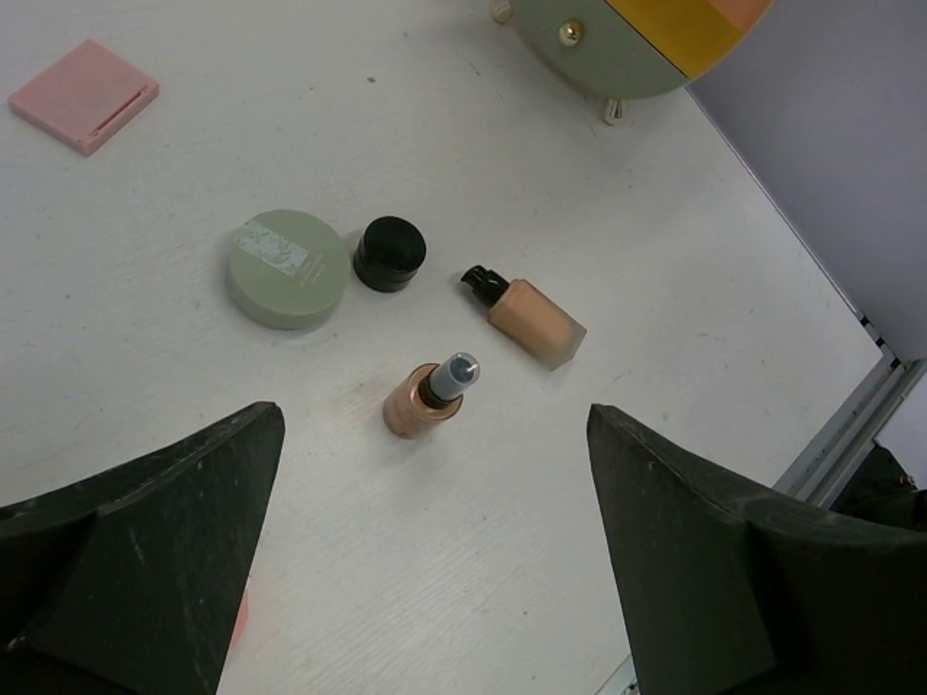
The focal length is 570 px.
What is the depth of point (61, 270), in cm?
33.4
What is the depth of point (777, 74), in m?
0.647
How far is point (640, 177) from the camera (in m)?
0.575
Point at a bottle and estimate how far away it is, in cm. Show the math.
Pixel: (523, 312)
Opposite edges: (467, 271), (574, 352)
Size in the image = sqrt((574 - 467)^2 + (352 - 271)^2) = 134 px
True size: about 10.0 cm
Depth = focal length * true size / size in the image = 570 * 10.0 / 134 = 42.5 cm
